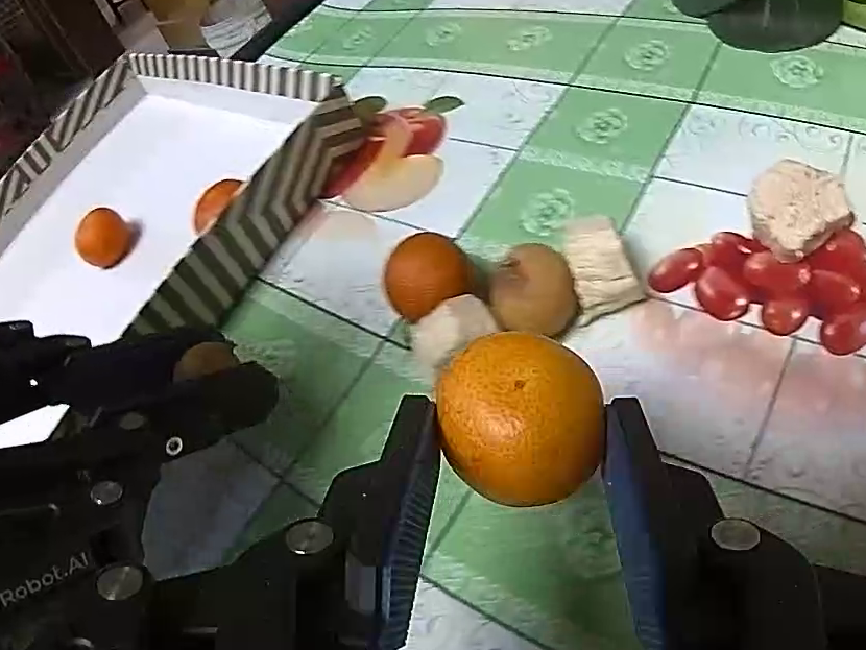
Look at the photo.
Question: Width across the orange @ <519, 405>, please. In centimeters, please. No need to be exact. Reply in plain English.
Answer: Best guess: 3 centimetres.

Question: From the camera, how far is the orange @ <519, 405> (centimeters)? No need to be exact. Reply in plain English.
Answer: Roughly 10 centimetres.

